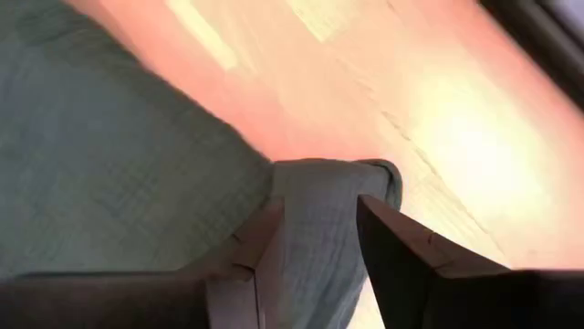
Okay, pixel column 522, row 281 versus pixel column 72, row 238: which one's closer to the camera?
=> Pixel column 522, row 281, it seems.
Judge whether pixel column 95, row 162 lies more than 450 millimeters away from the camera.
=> nope
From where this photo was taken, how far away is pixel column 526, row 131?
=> That's 194 millimeters.
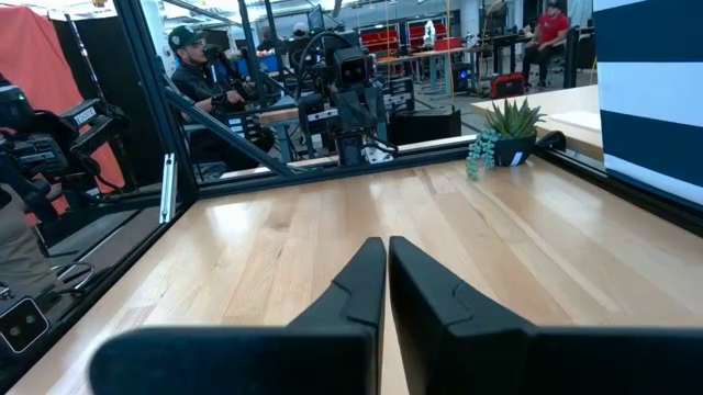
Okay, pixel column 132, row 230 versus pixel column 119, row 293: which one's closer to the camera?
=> Pixel column 119, row 293, it seems.
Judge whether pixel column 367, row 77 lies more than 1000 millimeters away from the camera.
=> nope
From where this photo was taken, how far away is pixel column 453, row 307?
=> That's 63 millimeters.
